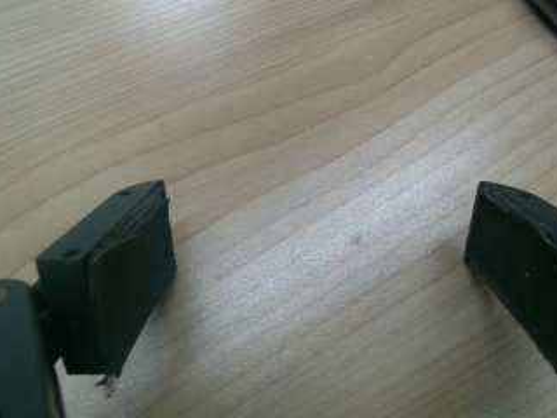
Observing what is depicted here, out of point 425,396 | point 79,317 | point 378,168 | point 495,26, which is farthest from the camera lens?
point 495,26

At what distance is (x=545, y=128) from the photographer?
0.118 meters

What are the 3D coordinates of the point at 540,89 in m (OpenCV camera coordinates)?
(0.091, -0.041, 0.125)

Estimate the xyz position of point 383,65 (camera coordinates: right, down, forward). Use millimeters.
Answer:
(37, -51, 132)

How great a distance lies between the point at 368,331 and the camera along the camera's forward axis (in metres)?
0.094

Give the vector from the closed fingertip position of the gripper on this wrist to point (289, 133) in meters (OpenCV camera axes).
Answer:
(-0.011, -0.026, 0.010)

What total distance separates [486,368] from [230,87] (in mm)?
112

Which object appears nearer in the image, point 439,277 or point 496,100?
point 439,277

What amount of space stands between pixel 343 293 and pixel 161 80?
3.69 inches

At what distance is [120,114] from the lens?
4.96 inches

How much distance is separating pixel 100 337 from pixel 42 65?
115mm

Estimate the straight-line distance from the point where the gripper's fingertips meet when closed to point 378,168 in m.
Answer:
0.022

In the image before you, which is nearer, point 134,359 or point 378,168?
point 134,359

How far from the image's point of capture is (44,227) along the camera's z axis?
109mm

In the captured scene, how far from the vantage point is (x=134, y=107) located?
12.7 centimetres

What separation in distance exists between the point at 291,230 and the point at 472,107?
0.246 feet

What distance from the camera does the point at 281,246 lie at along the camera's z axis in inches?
4.13

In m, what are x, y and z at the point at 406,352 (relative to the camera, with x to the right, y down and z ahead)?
(0.032, 0.036, 0.092)

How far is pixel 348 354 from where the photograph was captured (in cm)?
9.2

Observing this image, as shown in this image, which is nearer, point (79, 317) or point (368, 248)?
point (79, 317)

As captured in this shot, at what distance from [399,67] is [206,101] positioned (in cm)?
6.8

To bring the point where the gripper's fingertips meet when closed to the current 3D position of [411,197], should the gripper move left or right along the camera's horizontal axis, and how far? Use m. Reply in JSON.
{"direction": "right", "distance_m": 0.024}

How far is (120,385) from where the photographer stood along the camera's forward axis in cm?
9.1

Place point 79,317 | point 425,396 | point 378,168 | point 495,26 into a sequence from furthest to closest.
point 495,26 > point 378,168 > point 425,396 > point 79,317

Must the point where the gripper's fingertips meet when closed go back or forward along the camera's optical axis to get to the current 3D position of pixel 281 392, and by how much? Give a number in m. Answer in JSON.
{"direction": "back", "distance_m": 0.022}

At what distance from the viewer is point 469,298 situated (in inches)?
3.82

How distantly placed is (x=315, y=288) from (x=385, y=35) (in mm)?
98
